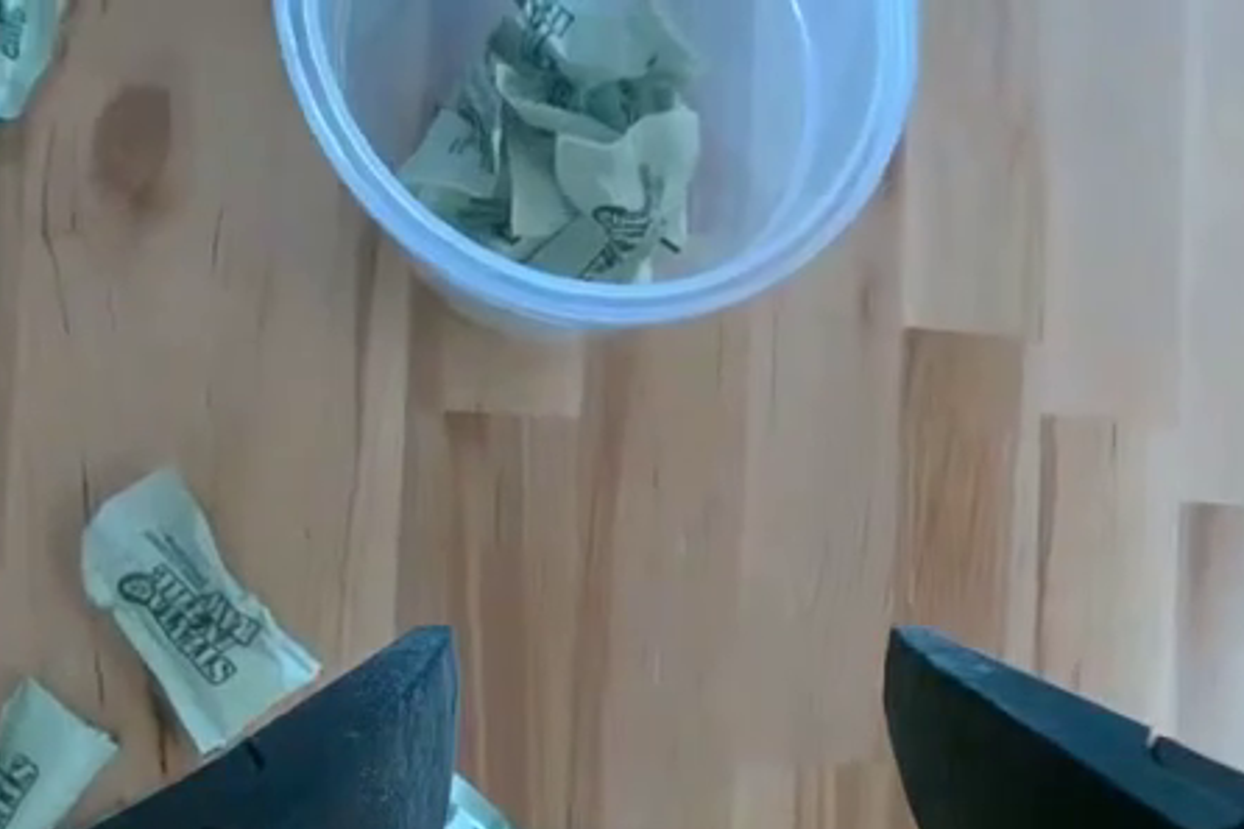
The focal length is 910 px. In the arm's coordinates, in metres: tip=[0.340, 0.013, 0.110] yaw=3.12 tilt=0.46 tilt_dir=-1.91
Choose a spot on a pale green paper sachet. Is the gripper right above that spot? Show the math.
Pale green paper sachet: pixel (54, 752)
Spot straight below the gripper: (566, 616)
Error right in the picture ≈ -0.116 m
Error up in the picture ≈ -0.030 m
Picture right, in the arm's axes = (cos(yaw), sin(yaw)) = (cos(3.12), sin(3.12)) = (-1.000, 0.022)
Picture up, in the arm's axes = (-sin(yaw), cos(yaw)) = (-0.022, -1.000)
Move = error right · picture right + error up · picture up = -0.116 · (-1.000, 0.022) + (-0.030) · (-0.022, -1.000) = (0.117, 0.027) m
Goal = tip + move = (0.340, 0.013) + (0.117, 0.027) = (0.457, 0.040) m
Distance to move = √(0.117² + 0.027²) = 0.120 m
Lined up (within 0.02 m)? 0.120 ≥ 0.02, so no
